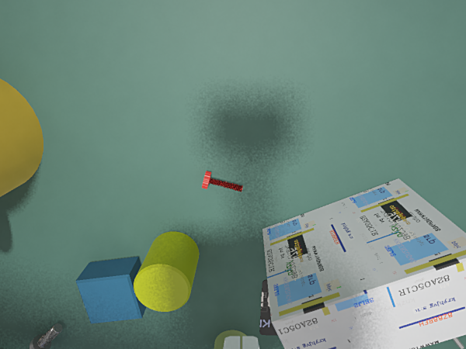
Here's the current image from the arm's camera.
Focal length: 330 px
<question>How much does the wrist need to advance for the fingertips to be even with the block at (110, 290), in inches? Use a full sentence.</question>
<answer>The approach depth from the fingertips to the block at (110, 290) is about 4.4 inches.</answer>
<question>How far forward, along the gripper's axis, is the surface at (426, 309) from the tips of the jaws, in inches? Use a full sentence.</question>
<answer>The approach-axis offset between the TCP and the surface at (426, 309) is 1.6 inches.</answer>
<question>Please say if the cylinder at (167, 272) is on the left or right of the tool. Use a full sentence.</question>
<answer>In this image, the cylinder at (167, 272) sits on the gripper's left.</answer>
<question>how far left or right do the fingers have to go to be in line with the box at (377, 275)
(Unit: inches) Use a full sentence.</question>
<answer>The lateral move that lines the hand up with the box at (377, 275) is 2.6 inches to the right.</answer>
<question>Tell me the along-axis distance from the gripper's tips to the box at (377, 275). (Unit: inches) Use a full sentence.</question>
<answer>Measured along the approach axis, the fingertips are short of the box at (377, 275) by 1.9 inches.</answer>
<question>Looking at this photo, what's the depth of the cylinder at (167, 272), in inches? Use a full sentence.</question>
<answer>Seen from the camera, the cylinder at (167, 272) lies at a depth of 8.2 inches.</answer>
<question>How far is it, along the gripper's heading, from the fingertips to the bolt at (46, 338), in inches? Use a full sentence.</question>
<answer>In the pointing direction, the distance still to close between the jaws and the bolt at (46, 338) is 5.0 inches.</answer>
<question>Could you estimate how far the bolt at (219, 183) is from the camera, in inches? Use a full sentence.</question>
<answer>In camera coordinates, the bolt at (219, 183) has a depth of 9.0 inches.</answer>
